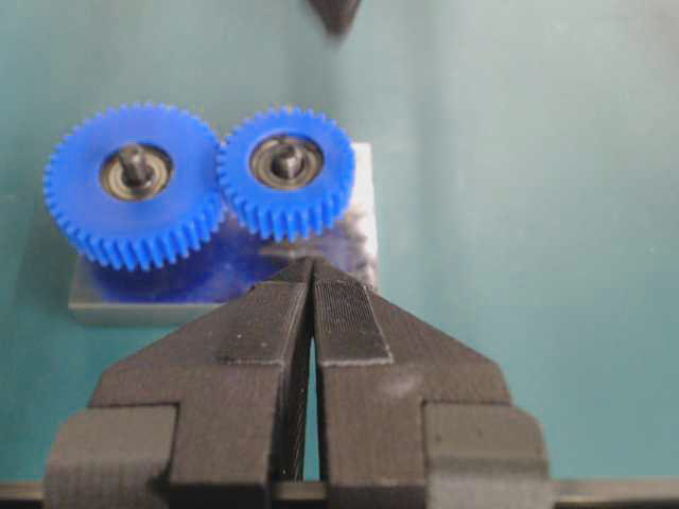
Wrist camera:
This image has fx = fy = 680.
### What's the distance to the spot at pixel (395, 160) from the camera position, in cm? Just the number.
39.2

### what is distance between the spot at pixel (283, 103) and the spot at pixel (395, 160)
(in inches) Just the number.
3.1

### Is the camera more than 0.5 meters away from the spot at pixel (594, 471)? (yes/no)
no

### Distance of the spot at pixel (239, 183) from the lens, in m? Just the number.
0.292

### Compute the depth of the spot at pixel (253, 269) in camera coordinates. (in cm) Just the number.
33.0

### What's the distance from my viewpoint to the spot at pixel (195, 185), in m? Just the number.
0.301

